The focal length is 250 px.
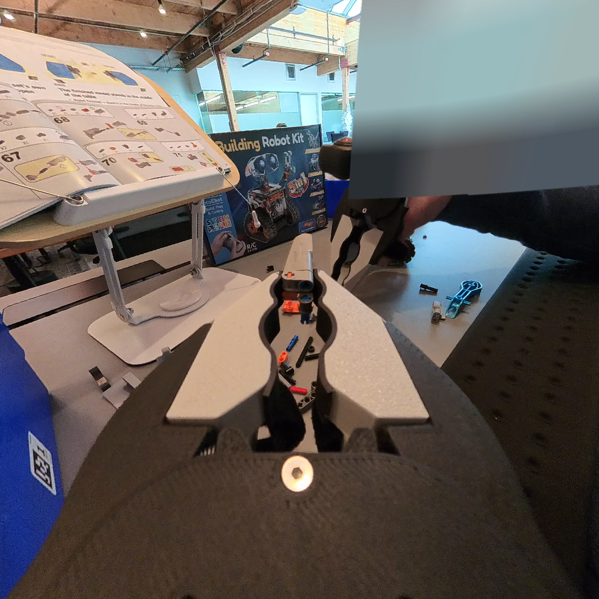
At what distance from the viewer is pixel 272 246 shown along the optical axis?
1.918ft

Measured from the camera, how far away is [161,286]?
0.463 metres

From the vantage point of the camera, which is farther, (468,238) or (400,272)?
(468,238)

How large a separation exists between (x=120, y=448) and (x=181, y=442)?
1.3cm

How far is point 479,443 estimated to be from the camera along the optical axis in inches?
2.27

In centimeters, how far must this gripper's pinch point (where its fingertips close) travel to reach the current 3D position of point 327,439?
13.7

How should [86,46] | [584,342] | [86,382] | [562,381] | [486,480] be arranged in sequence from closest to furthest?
[486,480], [562,381], [584,342], [86,382], [86,46]

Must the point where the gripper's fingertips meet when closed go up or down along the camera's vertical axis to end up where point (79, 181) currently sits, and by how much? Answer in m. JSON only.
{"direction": "up", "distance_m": 0.088}

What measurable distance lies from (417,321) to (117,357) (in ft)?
1.219

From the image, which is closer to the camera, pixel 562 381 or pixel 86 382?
pixel 562 381

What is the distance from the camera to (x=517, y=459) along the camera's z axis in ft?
0.521

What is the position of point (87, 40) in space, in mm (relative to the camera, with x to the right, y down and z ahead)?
(-4031, -4920, 4772)

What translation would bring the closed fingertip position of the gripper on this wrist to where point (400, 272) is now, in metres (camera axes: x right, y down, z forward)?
(0.168, -0.029, 0.268)

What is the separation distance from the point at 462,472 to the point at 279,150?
1.898 ft

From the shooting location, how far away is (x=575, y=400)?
0.187 meters

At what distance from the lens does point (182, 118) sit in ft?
1.317

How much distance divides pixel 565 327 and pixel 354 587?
334mm

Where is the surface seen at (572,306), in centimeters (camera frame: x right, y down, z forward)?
(30.0, 0.8, 27.6)

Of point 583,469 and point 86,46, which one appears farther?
point 86,46

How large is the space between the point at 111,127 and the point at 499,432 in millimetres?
472

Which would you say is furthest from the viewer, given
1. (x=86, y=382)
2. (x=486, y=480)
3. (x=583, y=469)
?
(x=86, y=382)

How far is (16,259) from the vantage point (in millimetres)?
1401

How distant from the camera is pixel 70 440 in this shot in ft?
0.723

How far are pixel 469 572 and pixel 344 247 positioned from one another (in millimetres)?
325

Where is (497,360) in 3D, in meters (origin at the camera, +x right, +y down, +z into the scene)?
(0.177, 0.054, 0.224)

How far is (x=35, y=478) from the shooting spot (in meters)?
0.157

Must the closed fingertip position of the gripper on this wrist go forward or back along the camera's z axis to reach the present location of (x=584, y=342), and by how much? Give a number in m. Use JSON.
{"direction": "forward", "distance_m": 0.081}
